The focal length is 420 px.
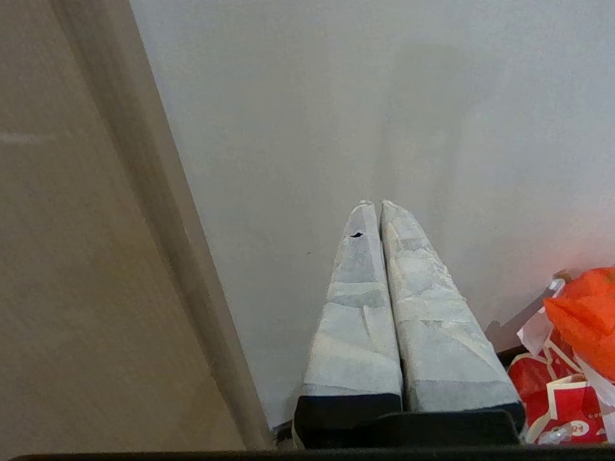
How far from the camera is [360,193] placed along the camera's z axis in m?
0.479

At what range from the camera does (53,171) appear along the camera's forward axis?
0.210m

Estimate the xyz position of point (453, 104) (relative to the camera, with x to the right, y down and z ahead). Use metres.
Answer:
(0.157, -0.136, 0.437)

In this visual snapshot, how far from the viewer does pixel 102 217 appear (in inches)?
9.16

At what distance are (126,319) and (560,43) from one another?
1.589ft

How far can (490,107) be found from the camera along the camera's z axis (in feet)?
1.477

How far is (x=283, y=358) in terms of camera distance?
2.076 ft

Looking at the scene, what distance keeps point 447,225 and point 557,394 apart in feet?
1.022

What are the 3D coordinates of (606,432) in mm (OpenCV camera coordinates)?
(431, 292, 560)

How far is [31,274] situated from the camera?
0.771 ft

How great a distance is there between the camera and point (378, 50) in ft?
1.259

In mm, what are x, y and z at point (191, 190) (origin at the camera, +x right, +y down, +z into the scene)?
(-114, -40, 426)

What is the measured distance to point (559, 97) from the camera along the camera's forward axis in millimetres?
464

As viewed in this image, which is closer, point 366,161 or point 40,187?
point 40,187

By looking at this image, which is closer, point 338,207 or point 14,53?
point 14,53

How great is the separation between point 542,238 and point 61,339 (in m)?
0.623

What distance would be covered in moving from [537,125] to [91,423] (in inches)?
21.21

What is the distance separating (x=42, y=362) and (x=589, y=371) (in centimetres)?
65.1

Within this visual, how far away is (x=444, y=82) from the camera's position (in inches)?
16.50

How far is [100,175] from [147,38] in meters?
0.170

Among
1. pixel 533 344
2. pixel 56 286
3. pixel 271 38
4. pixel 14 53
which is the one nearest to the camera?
pixel 14 53

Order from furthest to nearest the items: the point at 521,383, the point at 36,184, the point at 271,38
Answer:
1. the point at 521,383
2. the point at 271,38
3. the point at 36,184

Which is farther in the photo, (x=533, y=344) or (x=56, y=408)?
(x=533, y=344)
